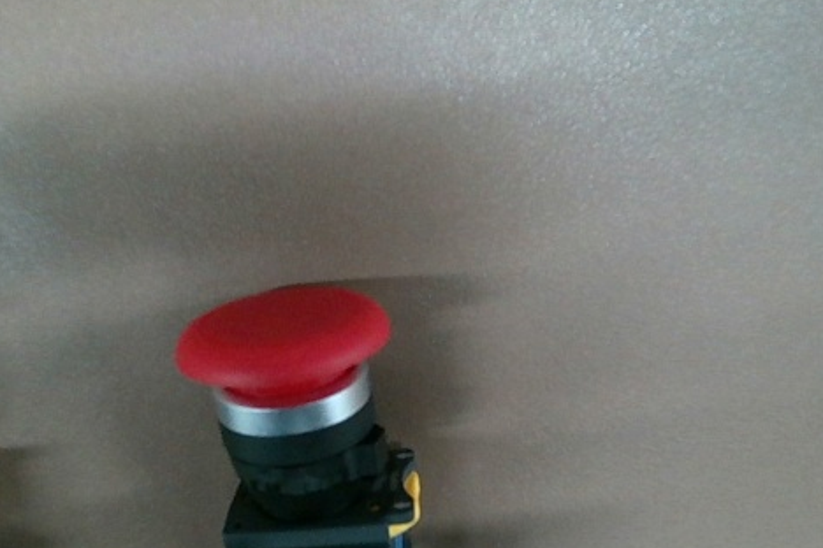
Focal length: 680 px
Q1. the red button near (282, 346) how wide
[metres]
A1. 0.037 metres

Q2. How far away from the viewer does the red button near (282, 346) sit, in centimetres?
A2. 11.8 centimetres

